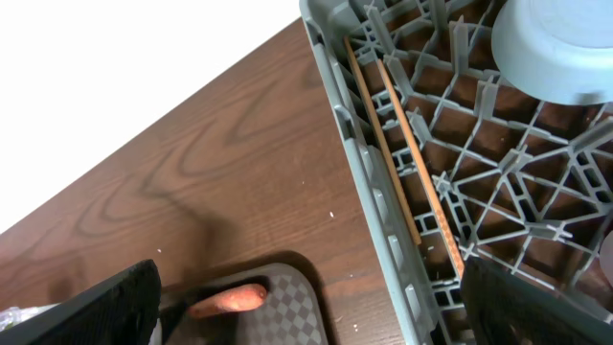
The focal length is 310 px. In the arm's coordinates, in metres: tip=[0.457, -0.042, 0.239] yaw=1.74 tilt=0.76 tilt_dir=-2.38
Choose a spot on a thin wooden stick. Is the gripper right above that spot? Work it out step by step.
Thin wooden stick: at (367, 100)
Going straight down, the gripper lands at: (410, 248)
Gap right in the picture ≈ -0.042 m
Gap up in the picture ≈ 0.151 m
Picture right, in the arm's axes = (cos(yaw), sin(yaw)) = (cos(1.74), sin(1.74)) = (-0.168, 0.986)
Picture up, in the arm's axes = (-sin(yaw), cos(yaw)) = (-0.986, -0.168)
Move = gap right × picture right + gap up × picture up = -0.042 × (-0.168, 0.986) + 0.151 × (-0.986, -0.168) = (-0.142, -0.067) m
Target = tip + move = (0.457, -0.042) + (-0.142, -0.067) = (0.315, -0.109) m
Length of the move = √((-0.142)² + (-0.067)²) = 0.157 m
Lined up (within 0.02 m)? 0.157 ≥ 0.02, so no
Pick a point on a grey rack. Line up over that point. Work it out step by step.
Grey rack: at (424, 293)
Going straight down, the gripper lands at: (410, 248)
Gap right in the picture ≈ 0.008 m
Gap up in the picture ≈ -0.037 m
Picture right, in the arm's axes = (cos(yaw), sin(yaw)) = (cos(1.74), sin(1.74)) = (-0.168, 0.986)
Picture up, in the arm's axes = (-sin(yaw), cos(yaw)) = (-0.986, -0.168)
Move = gap right × picture right + gap up × picture up = 0.008 × (-0.168, 0.986) + (-0.037) × (-0.986, -0.168) = (0.035, 0.014) m
Target = tip + move = (0.457, -0.042) + (0.035, 0.014) = (0.492, -0.028) m
Length of the move = √(0.035² + 0.014²) = 0.038 m
Lined up before the move (within 0.02 m)? 0.038 ≥ 0.02, so no
